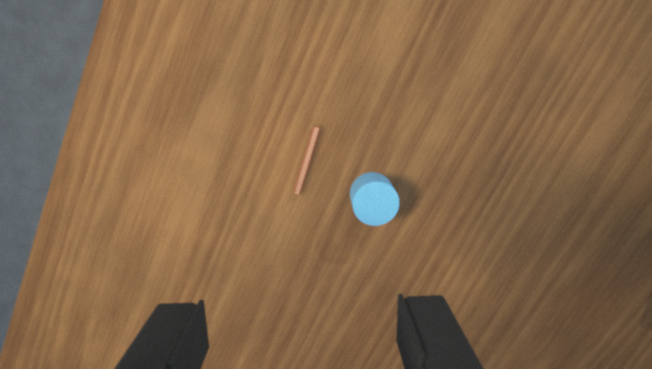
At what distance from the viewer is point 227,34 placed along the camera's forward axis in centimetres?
27.8

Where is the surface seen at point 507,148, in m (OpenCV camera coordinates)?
(0.136, -0.027, 0.305)

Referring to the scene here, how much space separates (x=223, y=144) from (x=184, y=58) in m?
0.065

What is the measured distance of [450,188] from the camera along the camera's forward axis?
12.34 inches

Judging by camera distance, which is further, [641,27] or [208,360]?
[208,360]

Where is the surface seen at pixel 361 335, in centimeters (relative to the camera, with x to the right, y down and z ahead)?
(3.1, 13.0, 35.1)

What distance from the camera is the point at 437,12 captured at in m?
0.276

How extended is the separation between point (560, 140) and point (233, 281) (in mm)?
277

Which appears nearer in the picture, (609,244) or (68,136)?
(68,136)

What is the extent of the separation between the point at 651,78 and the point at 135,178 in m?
0.384

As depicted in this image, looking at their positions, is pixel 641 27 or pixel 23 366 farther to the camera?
pixel 23 366

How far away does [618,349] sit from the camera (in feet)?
1.183

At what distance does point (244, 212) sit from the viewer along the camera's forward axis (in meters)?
0.316

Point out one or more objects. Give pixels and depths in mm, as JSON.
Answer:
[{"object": "cylinder", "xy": [374, 199], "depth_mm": 288}]

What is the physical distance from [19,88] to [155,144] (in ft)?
3.726

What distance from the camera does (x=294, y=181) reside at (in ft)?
1.014

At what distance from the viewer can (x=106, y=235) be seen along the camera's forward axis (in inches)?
12.55

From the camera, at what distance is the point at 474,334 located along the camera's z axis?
0.353 m
